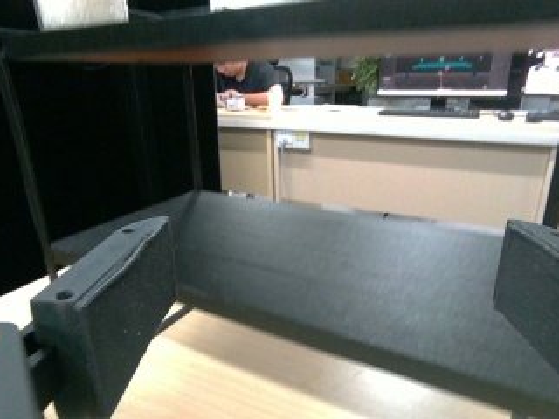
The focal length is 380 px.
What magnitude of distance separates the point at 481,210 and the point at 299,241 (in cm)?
118.3

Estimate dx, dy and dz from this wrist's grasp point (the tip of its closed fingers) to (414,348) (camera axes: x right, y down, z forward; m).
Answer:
(0.044, 0.053, 0.049)

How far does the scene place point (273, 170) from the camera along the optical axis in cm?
162.4

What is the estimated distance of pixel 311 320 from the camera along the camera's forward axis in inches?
7.17

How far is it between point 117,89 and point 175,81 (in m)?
0.240

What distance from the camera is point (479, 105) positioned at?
5.270ft

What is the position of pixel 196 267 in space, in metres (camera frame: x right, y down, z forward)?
(-0.051, 0.036, 0.239)

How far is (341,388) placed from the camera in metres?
0.298

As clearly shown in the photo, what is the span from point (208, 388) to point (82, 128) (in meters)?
1.298

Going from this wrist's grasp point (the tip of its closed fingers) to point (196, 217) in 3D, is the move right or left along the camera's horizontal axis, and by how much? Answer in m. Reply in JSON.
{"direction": "left", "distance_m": 0.085}

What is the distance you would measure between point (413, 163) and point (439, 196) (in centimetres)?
14.8

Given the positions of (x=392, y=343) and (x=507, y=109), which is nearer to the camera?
(x=392, y=343)

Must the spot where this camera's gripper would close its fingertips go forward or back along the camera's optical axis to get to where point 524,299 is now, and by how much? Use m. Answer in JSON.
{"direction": "back", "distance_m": 0.028}

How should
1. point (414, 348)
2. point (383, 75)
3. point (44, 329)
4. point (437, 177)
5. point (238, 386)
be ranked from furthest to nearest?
point (383, 75)
point (437, 177)
point (238, 386)
point (414, 348)
point (44, 329)

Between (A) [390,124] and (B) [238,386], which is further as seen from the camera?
(A) [390,124]

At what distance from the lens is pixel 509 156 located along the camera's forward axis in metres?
1.156

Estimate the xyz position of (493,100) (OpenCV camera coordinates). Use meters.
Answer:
(0.908, -0.463, 1.558)

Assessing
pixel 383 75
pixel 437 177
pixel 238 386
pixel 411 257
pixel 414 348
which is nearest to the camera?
pixel 414 348

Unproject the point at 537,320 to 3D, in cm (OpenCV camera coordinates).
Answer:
(5.6, 2.4, 8.0)

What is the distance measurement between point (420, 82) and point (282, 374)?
66.19 inches

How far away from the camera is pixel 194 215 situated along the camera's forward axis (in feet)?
1.105

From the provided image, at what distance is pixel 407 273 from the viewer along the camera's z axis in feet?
0.728

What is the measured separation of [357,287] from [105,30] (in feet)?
0.649

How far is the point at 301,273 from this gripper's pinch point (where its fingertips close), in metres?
0.119

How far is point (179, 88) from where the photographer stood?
1.393 meters

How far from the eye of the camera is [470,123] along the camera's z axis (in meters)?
1.304

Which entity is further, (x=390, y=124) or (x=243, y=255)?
(x=390, y=124)
